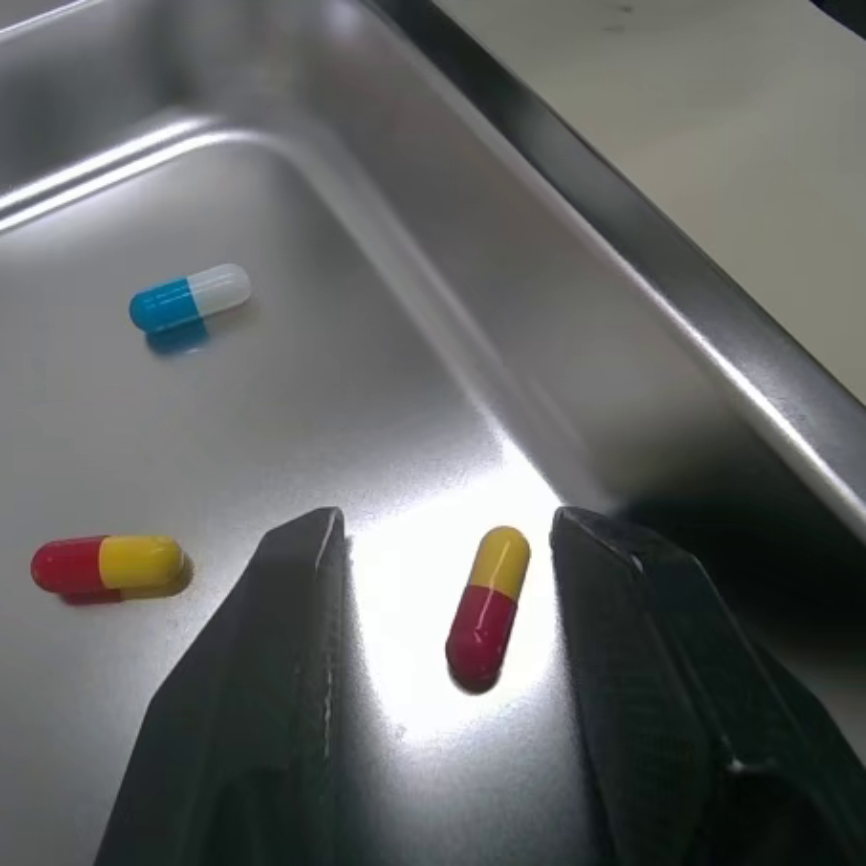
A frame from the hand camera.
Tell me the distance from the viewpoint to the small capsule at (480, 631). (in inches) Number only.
3.7
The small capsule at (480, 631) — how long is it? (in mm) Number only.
22
